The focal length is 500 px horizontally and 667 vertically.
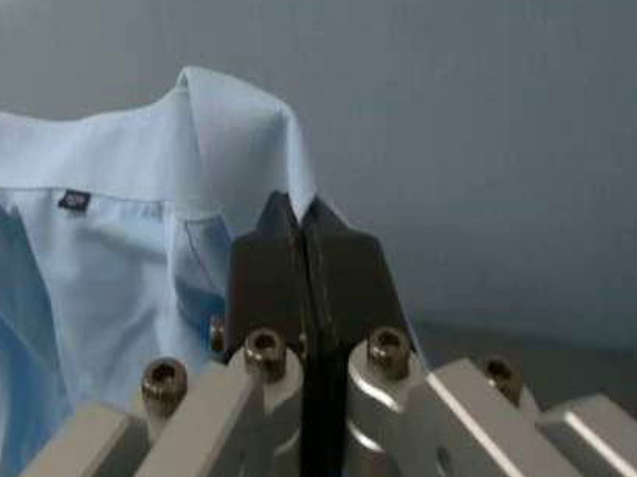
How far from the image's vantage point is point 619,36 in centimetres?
40.8

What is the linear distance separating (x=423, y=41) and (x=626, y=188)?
19.0 centimetres

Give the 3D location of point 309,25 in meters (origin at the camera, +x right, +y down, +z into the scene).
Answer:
(-0.011, -0.154, 0.488)

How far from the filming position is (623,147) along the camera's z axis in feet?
1.455

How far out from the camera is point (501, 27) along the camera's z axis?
17.06 inches

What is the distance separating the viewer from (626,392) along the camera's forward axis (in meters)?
0.476

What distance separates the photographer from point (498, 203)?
501 millimetres

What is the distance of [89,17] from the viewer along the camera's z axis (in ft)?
1.910

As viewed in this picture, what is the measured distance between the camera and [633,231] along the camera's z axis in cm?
47.1

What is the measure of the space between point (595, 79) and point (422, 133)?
5.47 inches

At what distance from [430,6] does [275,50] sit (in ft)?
0.499

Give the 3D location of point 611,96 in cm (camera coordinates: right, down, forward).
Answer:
(22.7, -8.4, 42.9)

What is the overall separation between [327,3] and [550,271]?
28.4 centimetres

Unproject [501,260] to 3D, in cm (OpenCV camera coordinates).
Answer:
(17.6, 1.6, 52.4)

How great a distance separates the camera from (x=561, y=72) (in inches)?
17.05

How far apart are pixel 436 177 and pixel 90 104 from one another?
44.2cm

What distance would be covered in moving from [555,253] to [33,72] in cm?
66.1

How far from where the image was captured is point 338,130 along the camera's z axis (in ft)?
1.716
